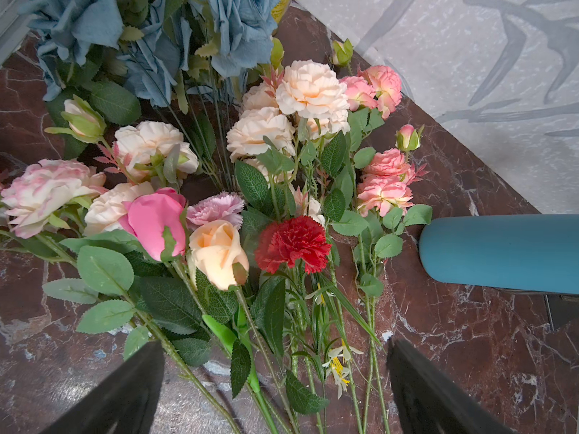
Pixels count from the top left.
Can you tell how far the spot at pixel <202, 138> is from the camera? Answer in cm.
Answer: around 25.3 cm
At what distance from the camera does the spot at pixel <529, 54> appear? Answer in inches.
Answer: around 14.0 in
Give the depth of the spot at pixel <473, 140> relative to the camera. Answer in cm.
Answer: around 51.0 cm
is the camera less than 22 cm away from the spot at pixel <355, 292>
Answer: no
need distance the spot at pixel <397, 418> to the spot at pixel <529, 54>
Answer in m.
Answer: around 0.521 m
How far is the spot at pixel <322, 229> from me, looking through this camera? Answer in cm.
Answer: around 24.6 cm
